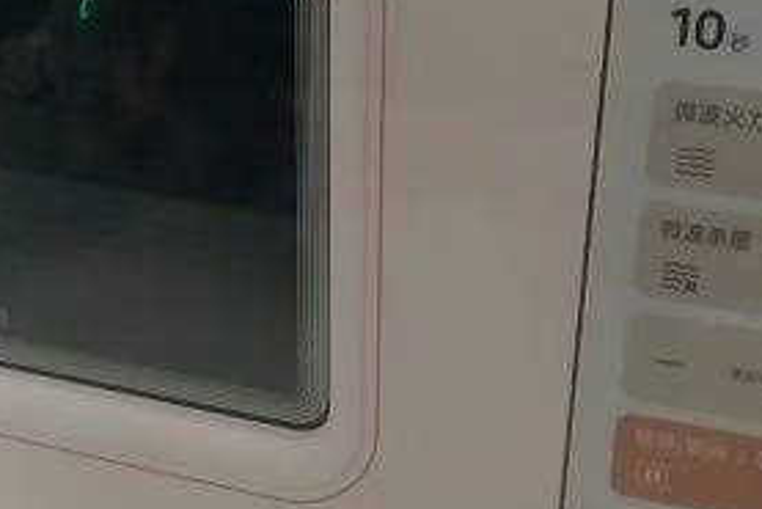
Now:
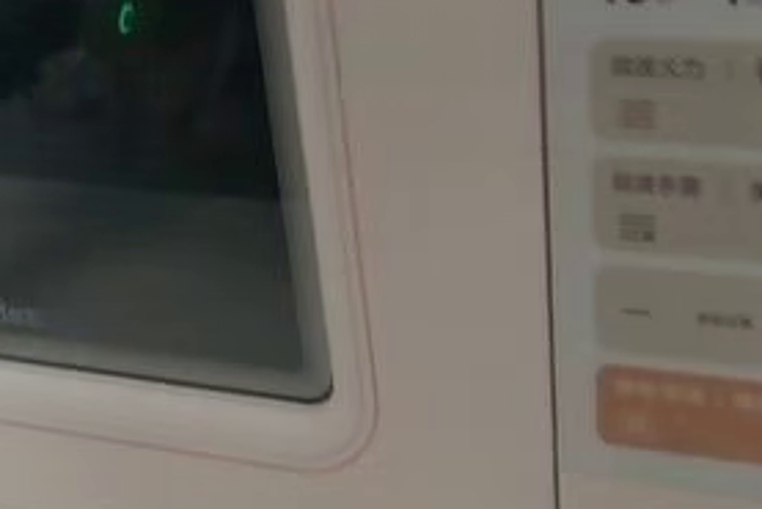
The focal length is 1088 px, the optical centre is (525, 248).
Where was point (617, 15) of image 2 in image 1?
[687, 58]
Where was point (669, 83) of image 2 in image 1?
[732, 134]
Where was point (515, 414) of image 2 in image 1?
[525, 457]
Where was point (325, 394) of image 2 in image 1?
[319, 421]
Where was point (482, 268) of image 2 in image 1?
[510, 304]
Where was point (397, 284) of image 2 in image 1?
[415, 314]
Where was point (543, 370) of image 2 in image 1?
[561, 414]
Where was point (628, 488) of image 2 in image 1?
out of view
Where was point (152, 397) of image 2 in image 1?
[127, 411]
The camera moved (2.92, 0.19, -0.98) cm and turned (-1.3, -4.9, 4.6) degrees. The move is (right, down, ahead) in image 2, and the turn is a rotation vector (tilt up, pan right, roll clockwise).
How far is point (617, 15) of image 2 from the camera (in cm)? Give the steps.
Match in image 1: (687, 58)
Lens distortion: small
With the camera's turn undone = (687, 58) rotated by (1.3, 4.9, -4.6) degrees = (767, 13)
Shift in x = 767 - 617 = 150 px
Pixels from centre = 767 - 525 = 242 px
Depth = (focal length * move right - pixels from centre * move ahead) / shift = (1088 * 2.92 - 242 * (-0.98)) / 150 = (3176.96 - (-237.16)) / 150 = 3414.12 / 150 = 22.8 cm
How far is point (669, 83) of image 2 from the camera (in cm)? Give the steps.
Match in image 1: (732, 134)
Lens distortion: small
With the camera's turn undone = (732, 134) rotated by (1.3, 4.9, -4.6) degrees = (820, 86)
Shift in x = 820 - 669 = 151 px
Pixels from centre = 820 - 525 = 295 px
Depth = (focal length * move right - pixels from centre * move ahead) / shift = (1088 * 2.92 - 295 * (-0.98)) / 151 = (3176.96 - (-289.1)) / 151 = 3466.06 / 151 = 23.0 cm
